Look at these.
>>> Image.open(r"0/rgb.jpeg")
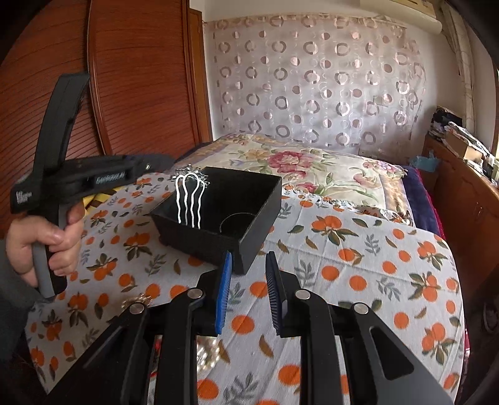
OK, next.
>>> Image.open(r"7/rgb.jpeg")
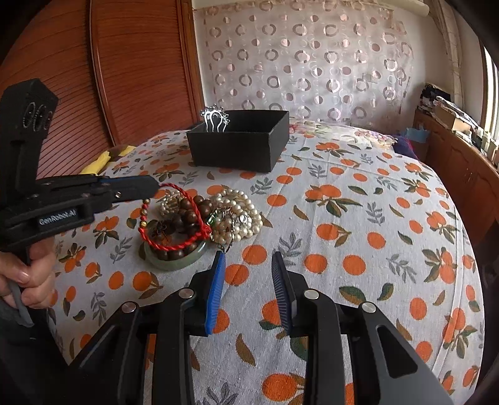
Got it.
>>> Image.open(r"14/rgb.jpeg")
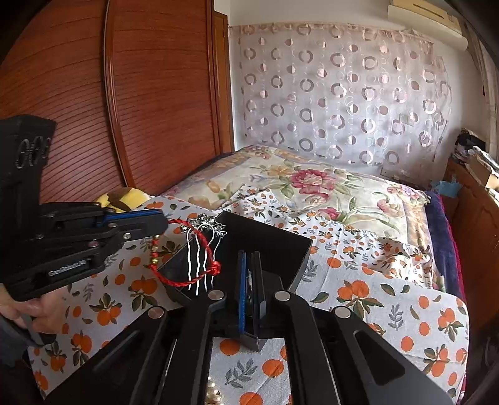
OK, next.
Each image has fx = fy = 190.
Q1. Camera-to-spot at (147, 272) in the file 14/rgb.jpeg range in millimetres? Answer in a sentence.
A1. The spot at (147, 272) in the file 14/rgb.jpeg sits about 246 millimetres away.

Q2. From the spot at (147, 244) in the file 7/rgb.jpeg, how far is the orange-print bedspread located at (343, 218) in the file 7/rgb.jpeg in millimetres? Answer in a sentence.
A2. That's roughly 201 millimetres.

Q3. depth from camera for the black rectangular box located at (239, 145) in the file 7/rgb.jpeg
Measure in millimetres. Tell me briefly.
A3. About 239 millimetres.

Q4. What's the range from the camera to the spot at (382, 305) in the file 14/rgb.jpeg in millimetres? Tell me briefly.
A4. 175 millimetres from the camera.

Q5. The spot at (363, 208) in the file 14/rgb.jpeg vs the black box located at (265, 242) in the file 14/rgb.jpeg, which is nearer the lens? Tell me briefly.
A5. The black box located at (265, 242) in the file 14/rgb.jpeg.

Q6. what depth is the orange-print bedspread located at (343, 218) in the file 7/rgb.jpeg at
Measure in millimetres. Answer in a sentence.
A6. I'd estimate 181 millimetres.

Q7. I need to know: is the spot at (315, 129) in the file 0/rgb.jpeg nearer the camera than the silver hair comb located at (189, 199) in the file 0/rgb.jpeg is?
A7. No.

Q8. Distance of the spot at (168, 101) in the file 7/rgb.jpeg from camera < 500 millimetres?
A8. No.

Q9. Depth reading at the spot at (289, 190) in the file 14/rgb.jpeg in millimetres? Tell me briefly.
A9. 961 millimetres, roughly.

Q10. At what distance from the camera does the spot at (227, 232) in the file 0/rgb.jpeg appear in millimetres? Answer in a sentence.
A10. I'd estimate 248 millimetres.

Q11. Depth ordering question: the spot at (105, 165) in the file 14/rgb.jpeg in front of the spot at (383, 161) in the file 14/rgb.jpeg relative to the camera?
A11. Yes.

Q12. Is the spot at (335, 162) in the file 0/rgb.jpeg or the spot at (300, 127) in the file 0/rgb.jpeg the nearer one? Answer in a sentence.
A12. The spot at (335, 162) in the file 0/rgb.jpeg is nearer the lens.

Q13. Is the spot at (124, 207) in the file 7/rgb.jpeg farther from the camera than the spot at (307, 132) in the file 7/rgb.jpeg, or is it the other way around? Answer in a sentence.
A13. The spot at (307, 132) in the file 7/rgb.jpeg sits farther back.

